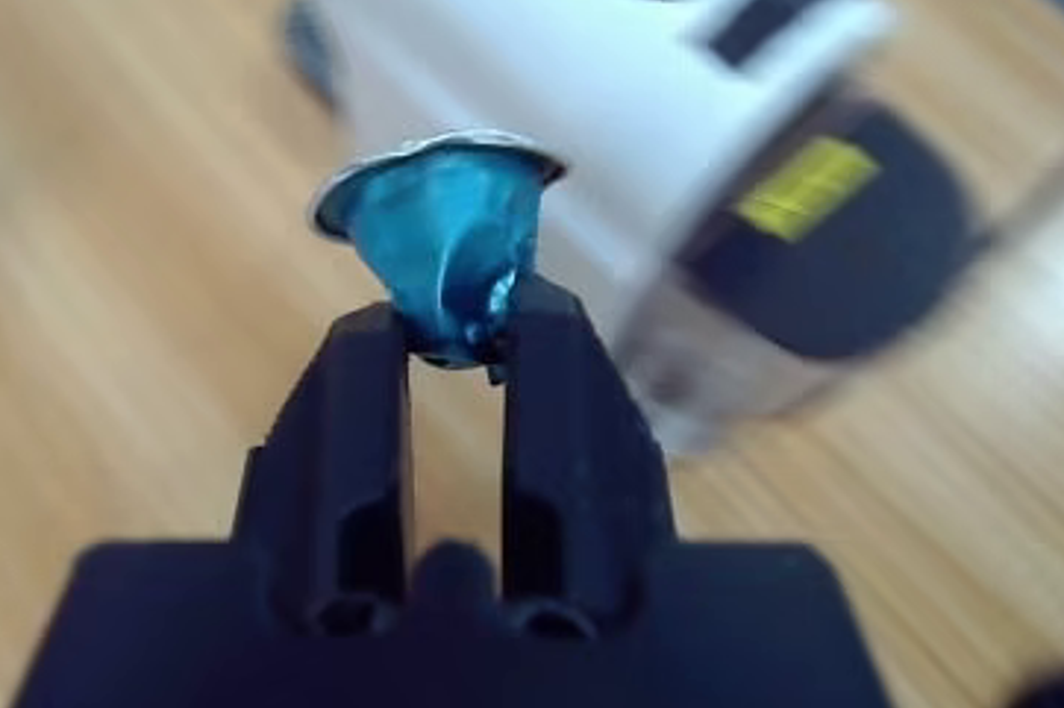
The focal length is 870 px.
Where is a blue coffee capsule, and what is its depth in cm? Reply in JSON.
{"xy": [445, 236], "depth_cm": 11.0}
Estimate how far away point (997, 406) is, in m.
0.44
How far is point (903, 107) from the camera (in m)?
0.51
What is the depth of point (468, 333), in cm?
11.0
